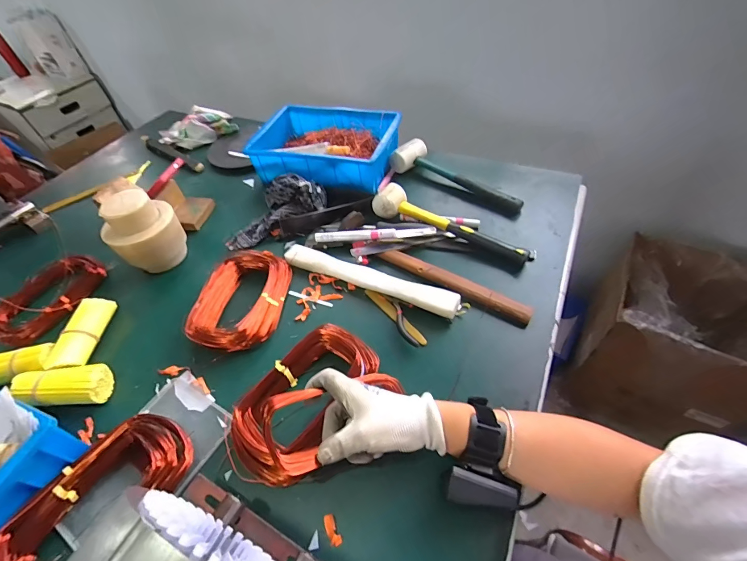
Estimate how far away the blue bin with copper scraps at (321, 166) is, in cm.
77.7
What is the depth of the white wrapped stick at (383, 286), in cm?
55.4
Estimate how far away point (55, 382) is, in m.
0.451
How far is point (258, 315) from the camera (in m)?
0.527
